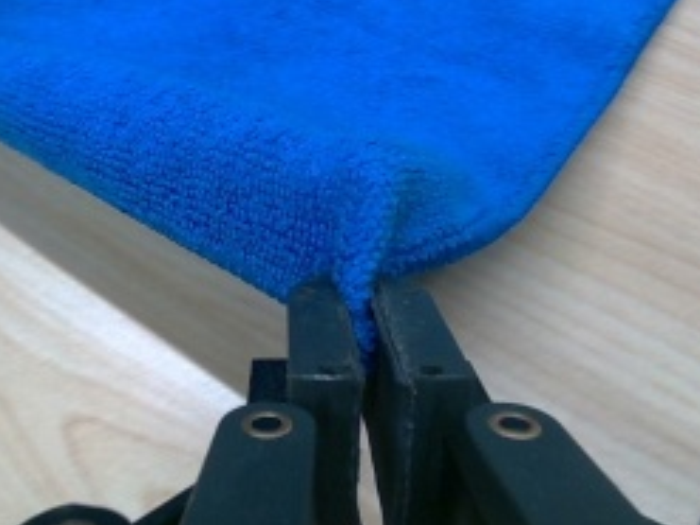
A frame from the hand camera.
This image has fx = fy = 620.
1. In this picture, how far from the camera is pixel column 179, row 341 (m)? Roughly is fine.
Estimated at 0.16 meters.
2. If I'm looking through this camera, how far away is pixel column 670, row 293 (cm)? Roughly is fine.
It's roughly 16 centimeters from the lens.
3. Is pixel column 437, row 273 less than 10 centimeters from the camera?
no
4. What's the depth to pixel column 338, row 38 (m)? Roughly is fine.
0.20 meters, roughly.
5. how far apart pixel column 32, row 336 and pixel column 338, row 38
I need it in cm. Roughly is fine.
I get 13 centimeters.
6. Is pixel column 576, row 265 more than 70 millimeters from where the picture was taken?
yes
